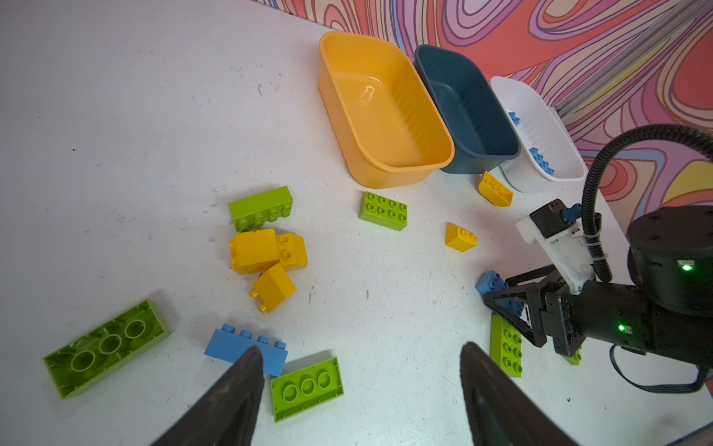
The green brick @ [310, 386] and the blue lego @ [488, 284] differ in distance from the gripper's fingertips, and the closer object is the green brick.
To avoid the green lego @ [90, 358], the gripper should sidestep right.
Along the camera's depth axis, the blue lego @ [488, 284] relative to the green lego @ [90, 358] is farther.
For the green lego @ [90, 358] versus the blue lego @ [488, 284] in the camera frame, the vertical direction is down.
